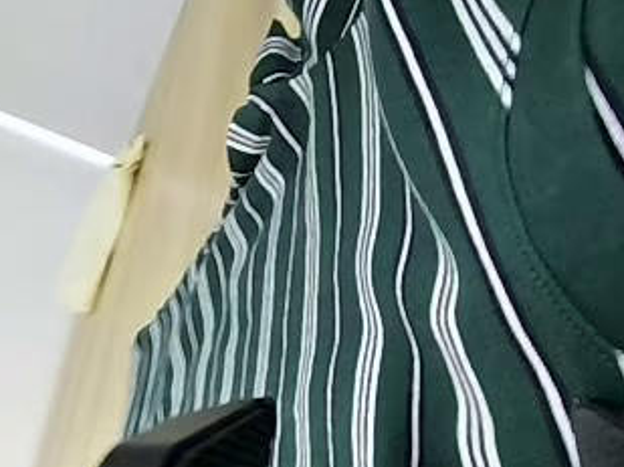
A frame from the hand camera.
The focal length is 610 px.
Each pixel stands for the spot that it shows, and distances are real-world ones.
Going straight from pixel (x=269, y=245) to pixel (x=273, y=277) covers 29 millimetres.
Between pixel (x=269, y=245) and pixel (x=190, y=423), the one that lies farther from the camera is pixel (x=269, y=245).
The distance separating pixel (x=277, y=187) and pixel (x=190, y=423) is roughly 238 millimetres.
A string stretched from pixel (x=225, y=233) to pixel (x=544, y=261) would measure 268 millimetres.
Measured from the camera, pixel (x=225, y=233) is 369 millimetres away.
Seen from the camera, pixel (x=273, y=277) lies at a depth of 268 millimetres.
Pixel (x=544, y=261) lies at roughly 118 millimetres from the camera.
